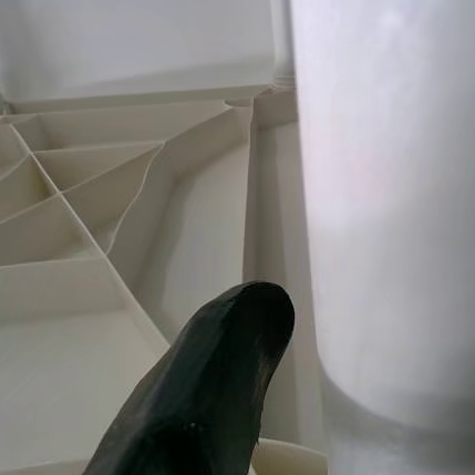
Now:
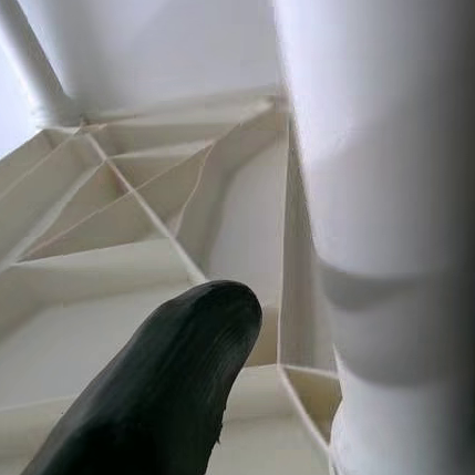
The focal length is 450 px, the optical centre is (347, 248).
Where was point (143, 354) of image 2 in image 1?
on the gripper
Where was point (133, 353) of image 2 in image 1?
on the gripper
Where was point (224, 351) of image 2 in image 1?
on the gripper
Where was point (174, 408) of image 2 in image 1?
on the gripper
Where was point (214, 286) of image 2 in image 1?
on the gripper
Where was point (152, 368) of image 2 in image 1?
on the gripper
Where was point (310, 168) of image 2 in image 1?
moved
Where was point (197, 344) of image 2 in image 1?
on the gripper
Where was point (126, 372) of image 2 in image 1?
on the gripper
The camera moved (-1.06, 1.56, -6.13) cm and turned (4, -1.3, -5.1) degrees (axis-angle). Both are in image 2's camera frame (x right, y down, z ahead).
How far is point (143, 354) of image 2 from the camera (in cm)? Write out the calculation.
Same point in image 1: it moves with the camera, so can't triangulate
Estimated depth: about 6.6 cm
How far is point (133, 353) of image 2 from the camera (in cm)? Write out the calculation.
Same point in image 1: it moves with the camera, so can't triangulate
Estimated depth: about 6.7 cm
